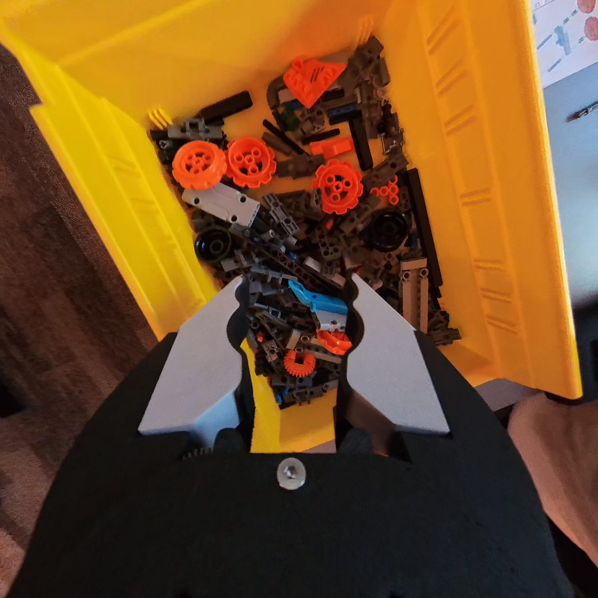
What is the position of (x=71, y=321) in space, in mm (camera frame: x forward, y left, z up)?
(931, 843, -84)

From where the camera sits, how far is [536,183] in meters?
0.13

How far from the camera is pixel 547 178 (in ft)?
0.41

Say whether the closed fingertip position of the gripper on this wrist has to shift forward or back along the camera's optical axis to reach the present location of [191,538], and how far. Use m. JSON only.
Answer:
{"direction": "back", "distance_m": 0.111}

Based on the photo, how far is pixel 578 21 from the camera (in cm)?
19.4

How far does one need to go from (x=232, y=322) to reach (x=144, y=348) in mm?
1062

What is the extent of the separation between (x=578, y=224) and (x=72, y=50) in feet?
1.28

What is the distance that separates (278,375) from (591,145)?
34.5cm

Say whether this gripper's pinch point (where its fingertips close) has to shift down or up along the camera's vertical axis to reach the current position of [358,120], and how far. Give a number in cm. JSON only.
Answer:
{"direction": "up", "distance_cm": 12.5}

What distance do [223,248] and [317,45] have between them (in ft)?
0.51

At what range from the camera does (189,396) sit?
69 millimetres

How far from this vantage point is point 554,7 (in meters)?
0.19

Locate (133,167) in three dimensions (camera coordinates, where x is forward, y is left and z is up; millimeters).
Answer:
(153, 101, 81)

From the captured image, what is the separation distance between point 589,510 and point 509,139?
42.6cm

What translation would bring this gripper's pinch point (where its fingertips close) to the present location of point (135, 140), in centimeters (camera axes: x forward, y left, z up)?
(1.4, 10.8, 9.1)

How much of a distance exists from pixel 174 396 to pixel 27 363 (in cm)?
135.5

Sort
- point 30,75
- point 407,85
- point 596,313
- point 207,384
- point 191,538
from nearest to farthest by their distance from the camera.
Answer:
point 191,538 → point 207,384 → point 30,75 → point 407,85 → point 596,313

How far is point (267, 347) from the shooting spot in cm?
22.4

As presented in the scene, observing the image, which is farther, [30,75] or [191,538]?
[30,75]

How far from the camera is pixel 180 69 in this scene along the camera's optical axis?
15.0 centimetres

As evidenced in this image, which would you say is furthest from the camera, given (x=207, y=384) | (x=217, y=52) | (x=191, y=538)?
(x=217, y=52)

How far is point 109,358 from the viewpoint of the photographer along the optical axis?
3.189 feet

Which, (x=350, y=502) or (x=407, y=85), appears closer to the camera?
(x=350, y=502)

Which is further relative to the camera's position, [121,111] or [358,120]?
[358,120]

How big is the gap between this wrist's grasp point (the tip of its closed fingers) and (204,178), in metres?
0.10

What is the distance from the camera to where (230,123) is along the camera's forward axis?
197mm

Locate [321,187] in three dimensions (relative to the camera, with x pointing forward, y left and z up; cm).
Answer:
(19.5, -1.8, 8.7)
